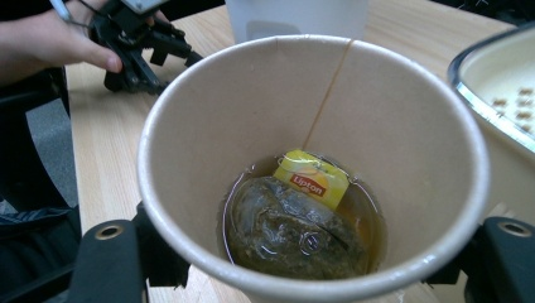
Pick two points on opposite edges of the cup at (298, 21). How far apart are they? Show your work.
Real size ~ 16.7 cm
Endpoints: (230, 21), (365, 21)
Size in the image = 365 - 230 = 135 px
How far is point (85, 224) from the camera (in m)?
0.24
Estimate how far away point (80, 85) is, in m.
0.40
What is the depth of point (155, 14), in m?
0.34
